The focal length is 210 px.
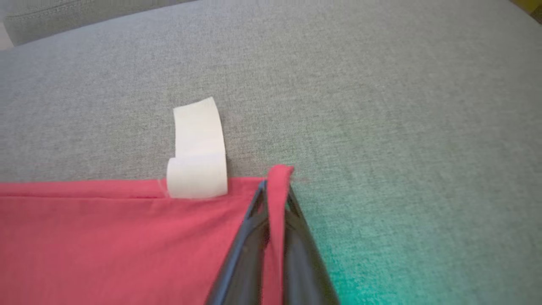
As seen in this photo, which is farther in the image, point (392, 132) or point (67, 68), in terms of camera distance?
point (67, 68)

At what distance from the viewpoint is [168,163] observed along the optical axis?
98 mm

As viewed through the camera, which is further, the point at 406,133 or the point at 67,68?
the point at 67,68

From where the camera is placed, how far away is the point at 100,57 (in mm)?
147

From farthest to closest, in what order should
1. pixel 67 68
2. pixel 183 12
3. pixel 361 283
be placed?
pixel 183 12
pixel 67 68
pixel 361 283

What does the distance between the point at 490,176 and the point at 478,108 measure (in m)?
0.04

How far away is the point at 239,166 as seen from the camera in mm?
106

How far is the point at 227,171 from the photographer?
0.346 feet

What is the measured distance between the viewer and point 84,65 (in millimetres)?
144

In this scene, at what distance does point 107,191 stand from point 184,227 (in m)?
0.04

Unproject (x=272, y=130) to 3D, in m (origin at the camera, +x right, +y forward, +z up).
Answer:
(0.001, 0.114, 0.021)

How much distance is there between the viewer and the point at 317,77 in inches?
5.05

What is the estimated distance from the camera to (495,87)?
0.411ft

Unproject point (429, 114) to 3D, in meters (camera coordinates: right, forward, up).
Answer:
(0.090, 0.117, 0.031)

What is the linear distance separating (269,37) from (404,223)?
142 mm

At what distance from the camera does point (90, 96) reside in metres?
0.13

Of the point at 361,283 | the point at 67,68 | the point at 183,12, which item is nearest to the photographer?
the point at 361,283

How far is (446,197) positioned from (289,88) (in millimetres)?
101

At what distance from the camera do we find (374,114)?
4.59 inches

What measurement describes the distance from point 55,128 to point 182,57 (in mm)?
89

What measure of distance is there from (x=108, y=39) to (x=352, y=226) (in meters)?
0.22

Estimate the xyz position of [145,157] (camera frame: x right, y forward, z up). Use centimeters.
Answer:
(-6.7, 11.0, 0.6)
